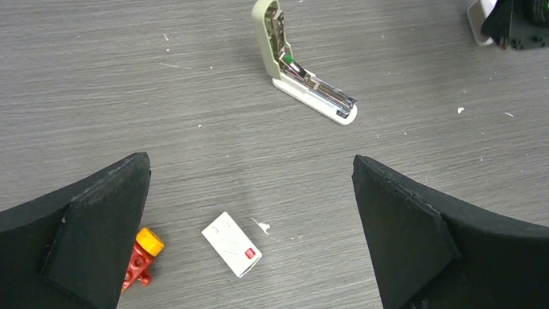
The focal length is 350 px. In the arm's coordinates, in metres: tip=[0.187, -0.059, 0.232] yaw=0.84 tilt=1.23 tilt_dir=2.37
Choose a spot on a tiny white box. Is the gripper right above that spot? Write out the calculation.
Tiny white box: at (231, 244)
Going straight down, the gripper lands at: (231, 209)
Gap right in the image ≈ 0.000 m
Gap up in the image ≈ -0.033 m
Image right, in the arm's axes = (cos(yaw), sin(yaw)) = (cos(0.84), sin(0.84)) = (0.667, 0.745)
Image up, in the arm's axes = (-sin(yaw), cos(yaw)) = (-0.745, 0.667)
Move = gap right · image right + gap up · image up = 0.000 · (0.667, 0.745) + (-0.033) · (-0.745, 0.667) = (0.025, -0.022) m
Target = tip + move = (0.187, -0.059) + (0.025, -0.022) = (0.212, -0.081) m
Length of the move = √(0.025² + (-0.022)²) = 0.033 m
Lined up (within 0.02 m)? 0.033 ≥ 0.02, so no
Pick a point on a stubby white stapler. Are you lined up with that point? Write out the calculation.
Stubby white stapler: at (295, 80)
Going straight down, the gripper lands at: (231, 209)
Gap right in the image ≈ 0.066 m
Gap up in the image ≈ 0.136 m
Image right, in the arm's axes = (cos(yaw), sin(yaw)) = (cos(0.84), sin(0.84)) = (0.667, 0.745)
Image up, in the arm's axes = (-sin(yaw), cos(yaw)) = (-0.745, 0.667)
Move = gap right · image right + gap up · image up = 0.066 · (0.667, 0.745) + 0.136 · (-0.745, 0.667) = (-0.057, 0.140) m
Target = tip + move = (0.187, -0.059) + (-0.057, 0.140) = (0.130, 0.081) m
Length of the move = √((-0.057)² + 0.140²) = 0.151 m
Lined up (within 0.02 m)? 0.151 ≥ 0.02, so no
